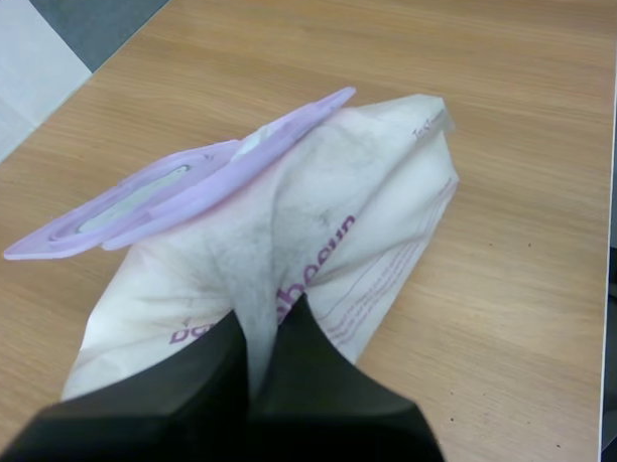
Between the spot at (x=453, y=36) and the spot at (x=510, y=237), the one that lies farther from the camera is the spot at (x=453, y=36).
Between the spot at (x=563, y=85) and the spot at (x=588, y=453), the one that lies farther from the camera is the spot at (x=563, y=85).
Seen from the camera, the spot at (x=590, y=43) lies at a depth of 34.7 centimeters.
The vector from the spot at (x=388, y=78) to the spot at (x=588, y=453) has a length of 29.7 centimeters.
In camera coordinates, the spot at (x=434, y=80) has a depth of 33.6 centimeters.
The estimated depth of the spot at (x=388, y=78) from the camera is 34.2 centimeters.
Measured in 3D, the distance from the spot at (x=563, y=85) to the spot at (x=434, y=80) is 10.7 centimeters.
